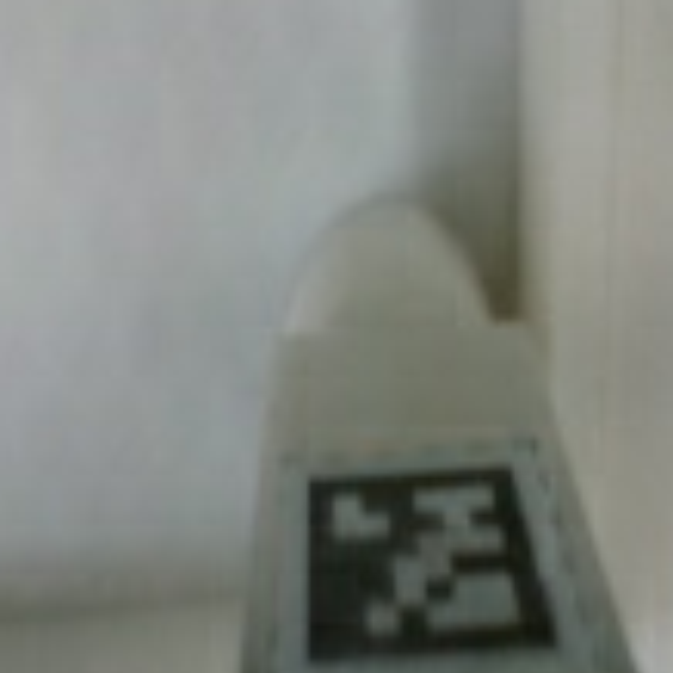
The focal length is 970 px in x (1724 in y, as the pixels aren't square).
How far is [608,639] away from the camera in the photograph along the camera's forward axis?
74 mm

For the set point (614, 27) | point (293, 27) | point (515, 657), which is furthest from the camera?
point (293, 27)

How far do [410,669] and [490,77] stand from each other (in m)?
0.07

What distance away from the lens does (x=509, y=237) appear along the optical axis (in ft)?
0.47

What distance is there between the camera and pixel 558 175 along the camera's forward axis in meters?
0.11

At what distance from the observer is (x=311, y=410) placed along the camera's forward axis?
0.10m

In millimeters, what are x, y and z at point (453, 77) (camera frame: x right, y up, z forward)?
(17, 20, 137)

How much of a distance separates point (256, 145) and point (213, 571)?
39 millimetres

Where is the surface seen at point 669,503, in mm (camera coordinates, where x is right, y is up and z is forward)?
(42, -12, 122)

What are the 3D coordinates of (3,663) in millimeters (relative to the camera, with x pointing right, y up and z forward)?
(-50, -28, 147)

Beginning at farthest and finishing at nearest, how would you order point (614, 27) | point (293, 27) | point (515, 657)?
1. point (293, 27)
2. point (614, 27)
3. point (515, 657)

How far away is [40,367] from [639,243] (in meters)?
0.09

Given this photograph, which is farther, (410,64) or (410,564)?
(410,64)

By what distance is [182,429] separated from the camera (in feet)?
0.48

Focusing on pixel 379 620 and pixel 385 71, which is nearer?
pixel 379 620

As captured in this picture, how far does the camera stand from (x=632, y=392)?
0.12 metres

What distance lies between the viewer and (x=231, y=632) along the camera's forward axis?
148 mm

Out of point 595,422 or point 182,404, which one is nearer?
point 595,422

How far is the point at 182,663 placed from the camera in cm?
14.4

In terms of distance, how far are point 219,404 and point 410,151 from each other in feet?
0.12

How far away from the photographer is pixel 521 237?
0.14 meters

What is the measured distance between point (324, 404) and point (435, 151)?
0.05 meters
